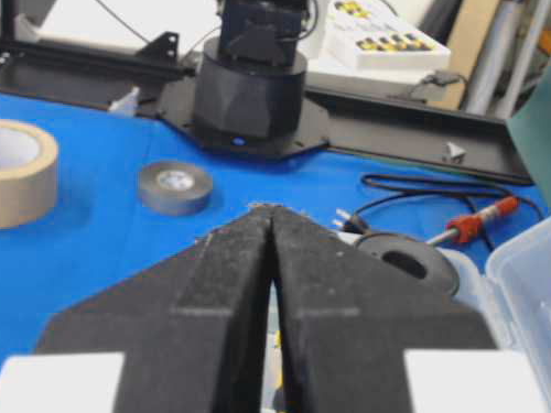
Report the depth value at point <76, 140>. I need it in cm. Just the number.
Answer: 77.6
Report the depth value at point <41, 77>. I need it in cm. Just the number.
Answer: 93.0
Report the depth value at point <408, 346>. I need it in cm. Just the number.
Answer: 8.2
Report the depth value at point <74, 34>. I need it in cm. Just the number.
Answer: 104.6
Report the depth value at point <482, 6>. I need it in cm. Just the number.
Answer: 235.9
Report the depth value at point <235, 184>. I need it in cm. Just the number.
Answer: 73.1
